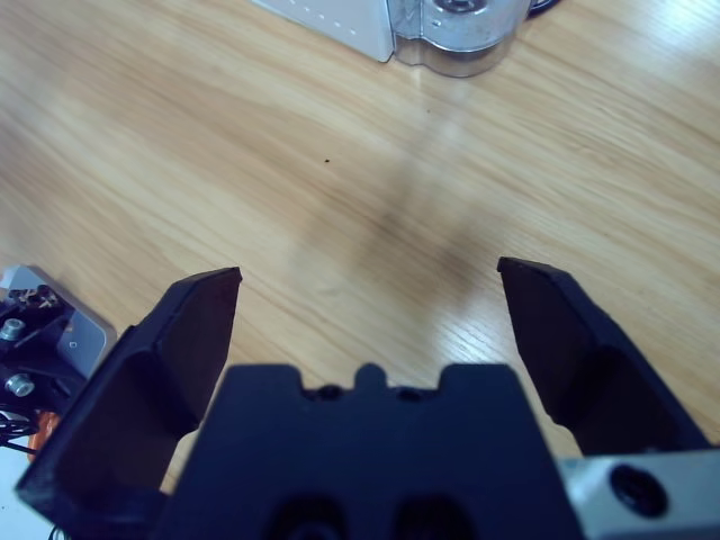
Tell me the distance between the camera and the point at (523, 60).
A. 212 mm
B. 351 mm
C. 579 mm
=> A
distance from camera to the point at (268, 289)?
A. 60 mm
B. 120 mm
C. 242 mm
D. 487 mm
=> C
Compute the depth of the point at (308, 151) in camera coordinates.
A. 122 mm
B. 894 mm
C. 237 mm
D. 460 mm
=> C
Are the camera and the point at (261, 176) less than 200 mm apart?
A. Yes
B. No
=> B
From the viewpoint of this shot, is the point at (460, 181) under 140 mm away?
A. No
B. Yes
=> A
